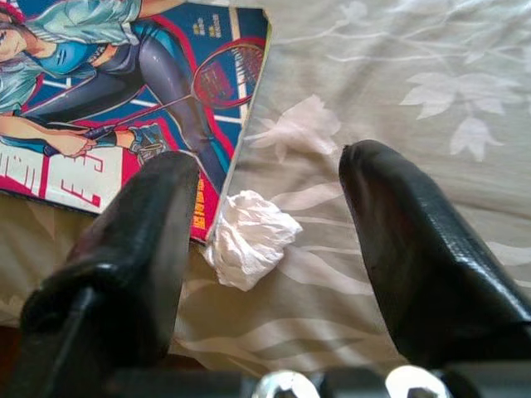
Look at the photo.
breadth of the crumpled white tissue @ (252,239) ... 0.041 m
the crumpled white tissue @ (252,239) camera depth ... 0.186 m
